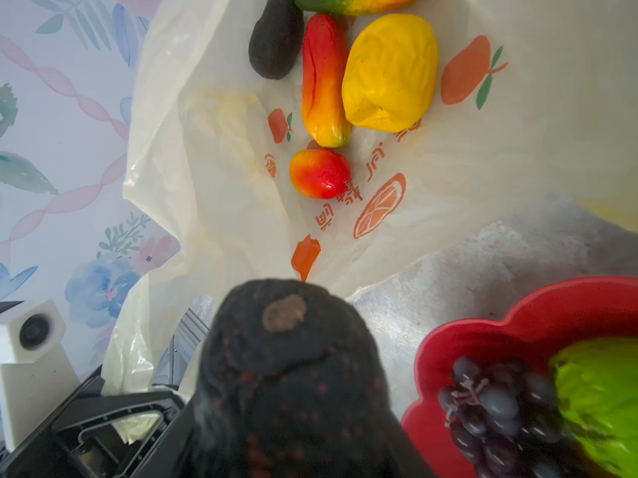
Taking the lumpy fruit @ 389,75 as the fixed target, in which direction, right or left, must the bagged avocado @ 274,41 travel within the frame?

right

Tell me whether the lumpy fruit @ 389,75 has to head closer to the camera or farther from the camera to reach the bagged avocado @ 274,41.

farther

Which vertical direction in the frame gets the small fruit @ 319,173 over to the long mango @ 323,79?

up

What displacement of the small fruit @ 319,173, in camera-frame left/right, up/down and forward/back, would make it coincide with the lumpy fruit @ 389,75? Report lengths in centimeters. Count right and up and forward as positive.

(+4.1, +5.0, -7.5)

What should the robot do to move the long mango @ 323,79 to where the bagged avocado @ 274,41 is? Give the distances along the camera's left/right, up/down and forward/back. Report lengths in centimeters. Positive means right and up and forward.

(-4.9, +5.9, +3.6)

